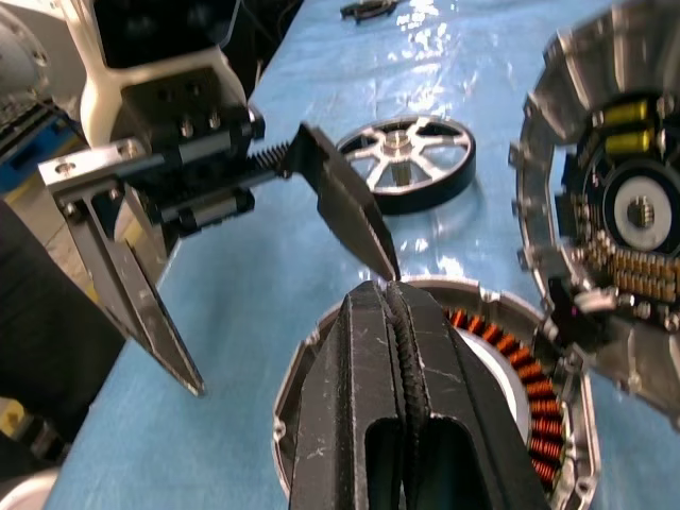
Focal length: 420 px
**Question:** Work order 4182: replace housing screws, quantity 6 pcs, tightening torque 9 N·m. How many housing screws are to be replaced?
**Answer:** 6 pcs

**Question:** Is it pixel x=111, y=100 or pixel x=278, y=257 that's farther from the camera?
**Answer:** Pixel x=278, y=257.

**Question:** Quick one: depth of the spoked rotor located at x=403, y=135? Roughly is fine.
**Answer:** Around 25 cm.

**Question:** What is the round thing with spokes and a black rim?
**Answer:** A spoked wheel or rotor

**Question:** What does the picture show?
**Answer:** Two robot grippers reach over a blue-covered table holding an opened motor with copper coils, a spoked wheel and a metal housing with electronics.

